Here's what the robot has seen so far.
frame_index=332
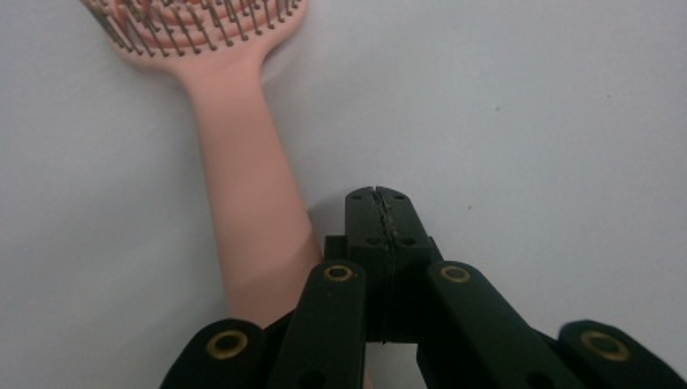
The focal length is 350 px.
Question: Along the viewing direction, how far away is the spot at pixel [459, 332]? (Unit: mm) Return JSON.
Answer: {"estimate_mm": 55}

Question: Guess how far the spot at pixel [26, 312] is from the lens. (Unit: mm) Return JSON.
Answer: {"estimate_mm": 108}

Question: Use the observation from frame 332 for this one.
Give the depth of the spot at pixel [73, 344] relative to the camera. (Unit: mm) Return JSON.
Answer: {"estimate_mm": 106}

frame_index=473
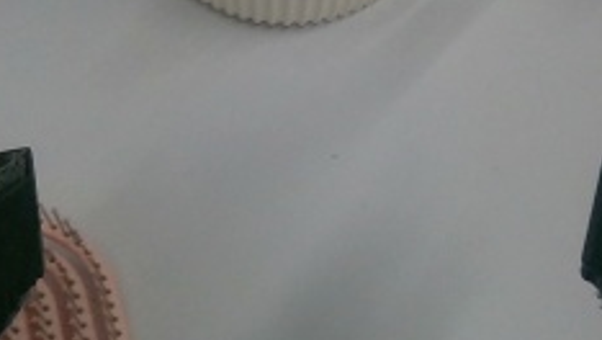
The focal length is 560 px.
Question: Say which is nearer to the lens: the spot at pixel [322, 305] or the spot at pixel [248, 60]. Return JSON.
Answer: {"estimate": "spot at pixel [322, 305]"}

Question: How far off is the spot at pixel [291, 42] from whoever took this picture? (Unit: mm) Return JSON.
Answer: {"estimate_mm": 268}

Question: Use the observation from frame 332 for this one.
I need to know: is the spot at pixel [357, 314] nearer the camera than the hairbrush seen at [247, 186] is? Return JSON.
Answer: {"estimate": true}

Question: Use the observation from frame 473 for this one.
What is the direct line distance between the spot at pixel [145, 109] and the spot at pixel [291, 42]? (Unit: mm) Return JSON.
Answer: {"estimate_mm": 78}

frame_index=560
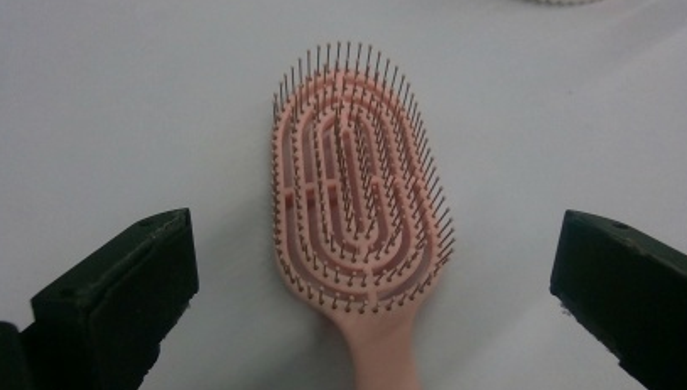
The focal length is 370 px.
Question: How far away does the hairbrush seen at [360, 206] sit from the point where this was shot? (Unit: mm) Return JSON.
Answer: {"estimate_mm": 161}

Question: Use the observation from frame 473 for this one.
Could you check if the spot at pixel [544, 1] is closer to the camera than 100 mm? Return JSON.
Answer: {"estimate": false}

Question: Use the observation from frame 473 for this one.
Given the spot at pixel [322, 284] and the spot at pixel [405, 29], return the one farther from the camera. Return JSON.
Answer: {"estimate": "spot at pixel [405, 29]"}

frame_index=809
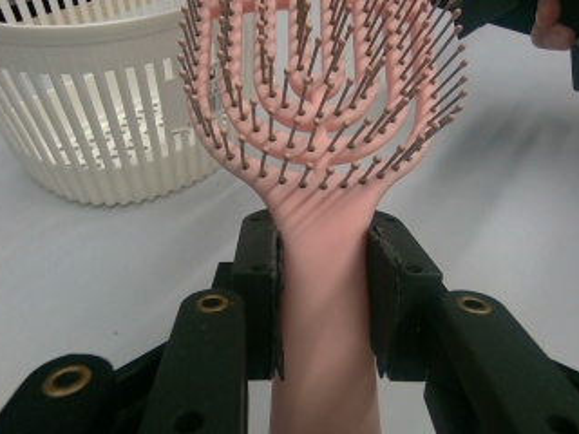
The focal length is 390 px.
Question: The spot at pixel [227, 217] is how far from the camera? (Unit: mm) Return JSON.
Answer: {"estimate_mm": 224}

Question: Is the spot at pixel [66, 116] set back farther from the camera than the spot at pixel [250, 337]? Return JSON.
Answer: {"estimate": true}

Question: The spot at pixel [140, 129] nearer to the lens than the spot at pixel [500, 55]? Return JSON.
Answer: {"estimate": true}

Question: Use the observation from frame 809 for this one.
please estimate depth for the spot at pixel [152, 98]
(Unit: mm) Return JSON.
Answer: {"estimate_mm": 190}

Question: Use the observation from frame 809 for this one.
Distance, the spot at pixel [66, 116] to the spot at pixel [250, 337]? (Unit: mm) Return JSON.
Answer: {"estimate_mm": 149}

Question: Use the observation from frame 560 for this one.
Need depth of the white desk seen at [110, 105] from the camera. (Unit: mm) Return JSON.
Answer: {"estimate_mm": 198}

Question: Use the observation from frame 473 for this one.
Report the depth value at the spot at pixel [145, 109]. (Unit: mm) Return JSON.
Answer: {"estimate_mm": 239}

